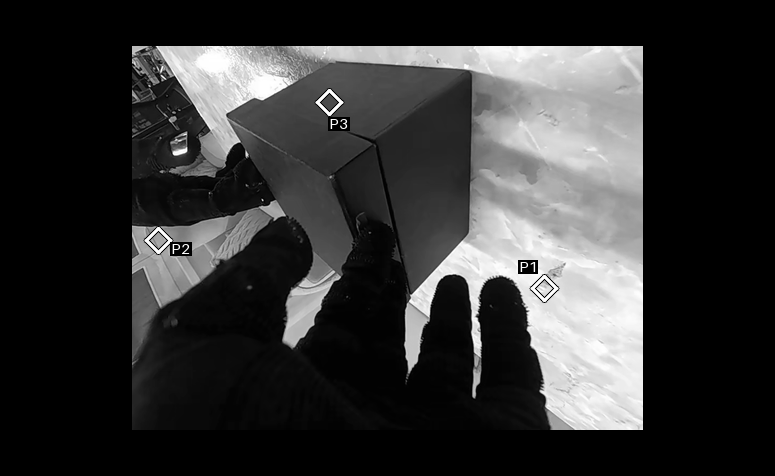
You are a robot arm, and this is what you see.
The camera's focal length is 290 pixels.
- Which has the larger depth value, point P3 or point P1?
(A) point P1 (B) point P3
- A
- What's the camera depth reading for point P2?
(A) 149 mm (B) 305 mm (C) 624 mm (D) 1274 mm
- C
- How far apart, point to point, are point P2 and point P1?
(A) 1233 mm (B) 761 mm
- B
